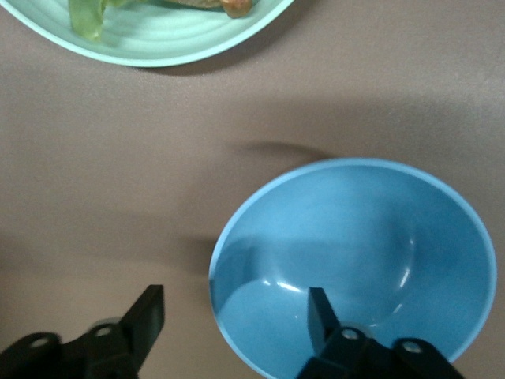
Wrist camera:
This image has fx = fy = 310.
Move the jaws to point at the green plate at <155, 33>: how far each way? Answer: Left by 43 millimetres / up by 146 millimetres.
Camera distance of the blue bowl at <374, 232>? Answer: About 187 millimetres.
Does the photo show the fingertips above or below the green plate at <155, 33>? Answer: Below.
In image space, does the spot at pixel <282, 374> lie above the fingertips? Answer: No.
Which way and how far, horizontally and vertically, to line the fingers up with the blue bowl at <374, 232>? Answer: Right by 84 millimetres / up by 36 millimetres.
